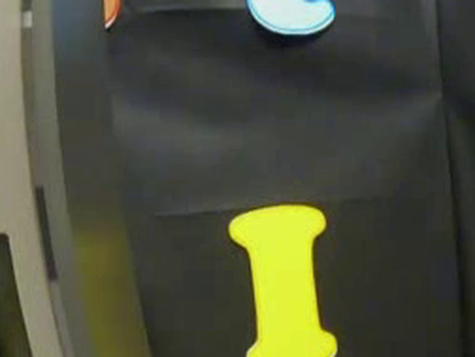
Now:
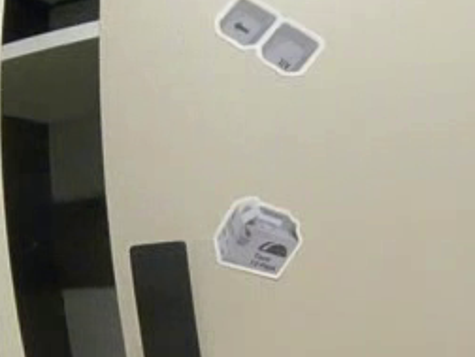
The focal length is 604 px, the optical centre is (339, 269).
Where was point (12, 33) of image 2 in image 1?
out of view
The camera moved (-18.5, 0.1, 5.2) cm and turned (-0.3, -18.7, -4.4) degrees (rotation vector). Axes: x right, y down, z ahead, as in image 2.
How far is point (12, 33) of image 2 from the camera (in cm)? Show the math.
Same point in image 1: out of view, so can't triangulate
Estimated depth ≈ 55.5 cm
